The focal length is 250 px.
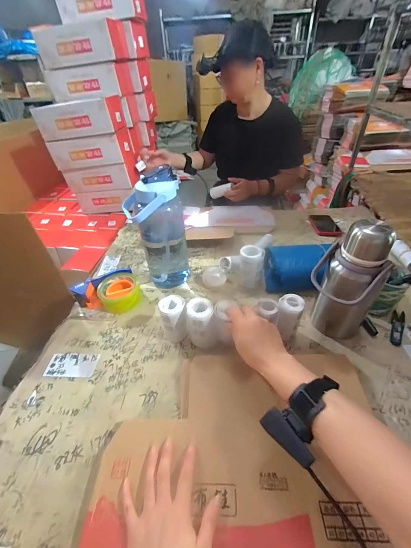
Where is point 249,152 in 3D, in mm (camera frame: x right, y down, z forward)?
(228, -637, 1309)

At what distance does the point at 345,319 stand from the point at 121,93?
1.17 m

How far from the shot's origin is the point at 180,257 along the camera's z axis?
0.66 m

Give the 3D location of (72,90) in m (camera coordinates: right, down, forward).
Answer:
(-0.557, -0.769, 1.050)

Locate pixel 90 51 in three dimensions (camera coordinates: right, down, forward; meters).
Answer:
(-0.445, -0.857, 0.965)

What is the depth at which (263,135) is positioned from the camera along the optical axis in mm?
1250

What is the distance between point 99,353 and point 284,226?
73.3 cm

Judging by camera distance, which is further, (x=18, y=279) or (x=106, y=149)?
(x=106, y=149)

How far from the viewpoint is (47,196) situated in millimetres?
1390

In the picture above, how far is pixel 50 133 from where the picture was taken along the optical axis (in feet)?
3.22

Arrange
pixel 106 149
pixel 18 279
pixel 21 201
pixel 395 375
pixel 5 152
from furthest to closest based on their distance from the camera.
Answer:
1. pixel 21 201
2. pixel 5 152
3. pixel 106 149
4. pixel 18 279
5. pixel 395 375

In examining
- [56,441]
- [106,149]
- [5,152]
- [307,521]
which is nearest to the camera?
[307,521]

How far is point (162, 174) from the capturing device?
0.53 meters

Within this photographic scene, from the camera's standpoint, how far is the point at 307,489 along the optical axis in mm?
339

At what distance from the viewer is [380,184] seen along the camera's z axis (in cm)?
112.4

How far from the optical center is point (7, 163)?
1.19 metres

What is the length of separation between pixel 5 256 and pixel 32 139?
830 mm

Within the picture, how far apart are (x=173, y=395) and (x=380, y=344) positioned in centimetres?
42.6

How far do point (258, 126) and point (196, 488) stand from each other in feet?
4.50

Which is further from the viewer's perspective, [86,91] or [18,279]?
[86,91]

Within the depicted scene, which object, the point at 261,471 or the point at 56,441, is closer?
the point at 261,471

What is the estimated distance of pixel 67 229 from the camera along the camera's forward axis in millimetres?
1105

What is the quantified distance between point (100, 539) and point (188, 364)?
9.72 inches
